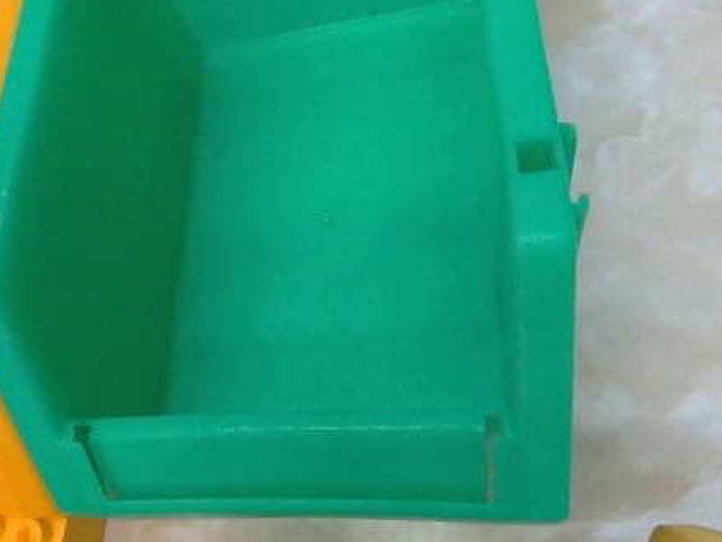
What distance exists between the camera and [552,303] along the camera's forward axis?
0.371 feet

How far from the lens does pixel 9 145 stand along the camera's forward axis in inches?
5.65

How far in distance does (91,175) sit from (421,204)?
3.71 inches

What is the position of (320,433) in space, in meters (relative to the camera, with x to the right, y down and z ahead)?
(-0.009, 0.035, 0.139)

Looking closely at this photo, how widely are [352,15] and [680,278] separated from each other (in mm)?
137

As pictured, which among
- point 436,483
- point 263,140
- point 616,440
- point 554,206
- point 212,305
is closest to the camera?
point 554,206

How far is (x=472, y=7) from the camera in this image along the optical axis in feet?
0.748

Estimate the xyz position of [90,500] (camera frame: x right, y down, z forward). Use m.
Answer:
(-0.065, 0.055, 0.152)

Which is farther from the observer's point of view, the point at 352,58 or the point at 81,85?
the point at 352,58

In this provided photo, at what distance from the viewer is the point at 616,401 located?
170 millimetres

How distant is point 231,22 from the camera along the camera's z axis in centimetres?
23.6

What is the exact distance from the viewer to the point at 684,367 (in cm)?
17.0

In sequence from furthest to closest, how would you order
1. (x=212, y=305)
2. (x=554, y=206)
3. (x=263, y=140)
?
1. (x=263, y=140)
2. (x=212, y=305)
3. (x=554, y=206)

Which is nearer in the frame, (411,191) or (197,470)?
(197,470)

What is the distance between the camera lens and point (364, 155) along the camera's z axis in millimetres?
214

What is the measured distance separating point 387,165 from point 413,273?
3.8cm

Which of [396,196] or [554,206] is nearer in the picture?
[554,206]

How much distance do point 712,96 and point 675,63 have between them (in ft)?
0.051

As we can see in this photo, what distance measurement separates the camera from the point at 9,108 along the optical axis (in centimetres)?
14.9

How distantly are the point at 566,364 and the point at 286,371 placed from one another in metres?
0.093

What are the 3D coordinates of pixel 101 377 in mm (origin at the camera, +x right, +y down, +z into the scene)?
(-65, 27, 162)

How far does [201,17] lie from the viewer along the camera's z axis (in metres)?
0.233

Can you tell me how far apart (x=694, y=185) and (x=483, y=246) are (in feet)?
0.193
